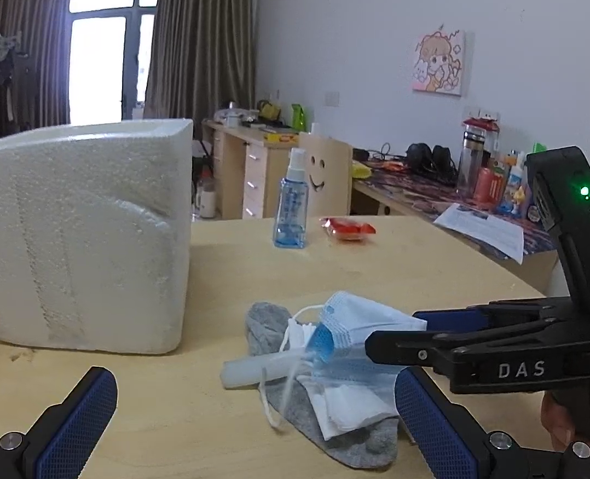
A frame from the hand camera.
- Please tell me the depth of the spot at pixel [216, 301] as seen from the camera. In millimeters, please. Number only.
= 308
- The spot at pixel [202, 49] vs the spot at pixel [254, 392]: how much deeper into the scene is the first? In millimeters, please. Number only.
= 2797
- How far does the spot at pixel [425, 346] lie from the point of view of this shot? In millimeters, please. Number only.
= 151
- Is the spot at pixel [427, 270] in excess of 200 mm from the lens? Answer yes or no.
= yes
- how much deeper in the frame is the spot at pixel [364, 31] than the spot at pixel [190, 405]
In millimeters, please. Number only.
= 1464
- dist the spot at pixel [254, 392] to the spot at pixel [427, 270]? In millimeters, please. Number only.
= 316
